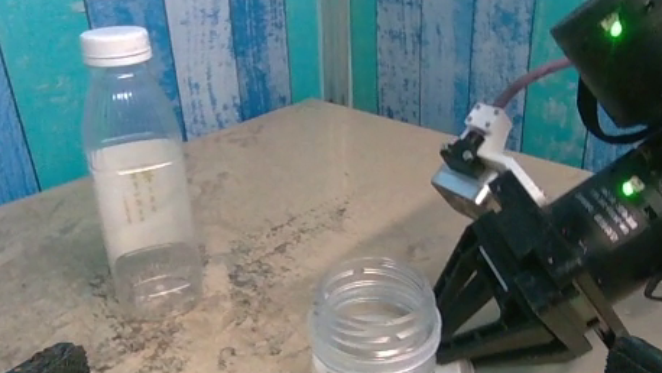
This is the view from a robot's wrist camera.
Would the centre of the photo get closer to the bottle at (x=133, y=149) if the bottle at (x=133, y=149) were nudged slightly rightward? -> yes
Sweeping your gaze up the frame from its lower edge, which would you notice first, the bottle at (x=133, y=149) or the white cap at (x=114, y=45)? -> the bottle
